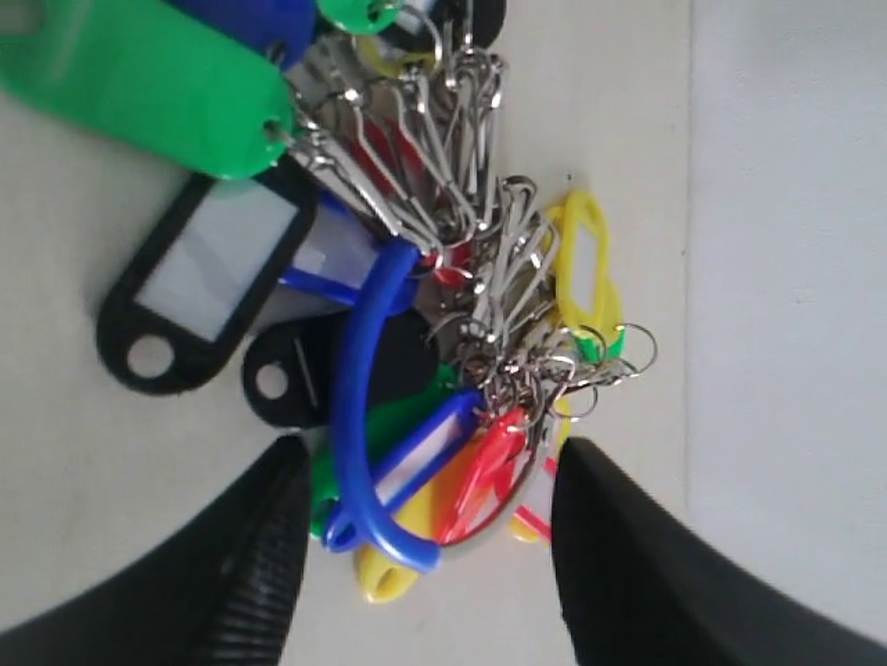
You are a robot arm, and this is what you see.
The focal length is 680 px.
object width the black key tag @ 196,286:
2.2 cm
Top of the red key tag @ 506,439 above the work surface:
2.2 cm
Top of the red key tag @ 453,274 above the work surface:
1.5 cm
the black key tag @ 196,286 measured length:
4.5 cm
